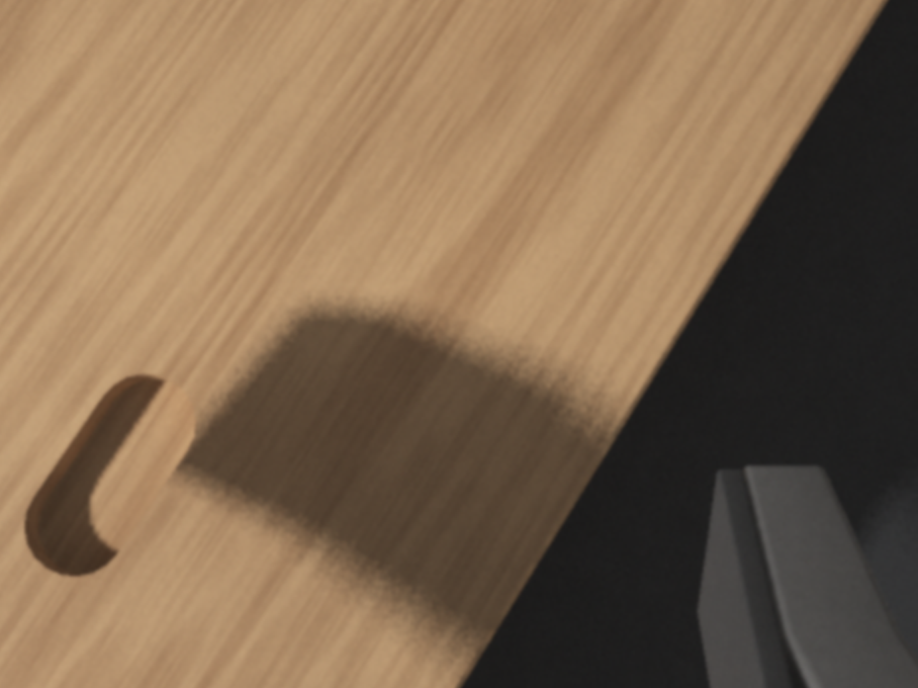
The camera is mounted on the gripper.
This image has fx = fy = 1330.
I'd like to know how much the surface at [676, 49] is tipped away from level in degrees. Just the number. 0
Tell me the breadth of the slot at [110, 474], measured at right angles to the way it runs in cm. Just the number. 1
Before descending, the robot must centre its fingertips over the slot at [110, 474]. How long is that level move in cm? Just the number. 2
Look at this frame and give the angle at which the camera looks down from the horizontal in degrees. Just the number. 81
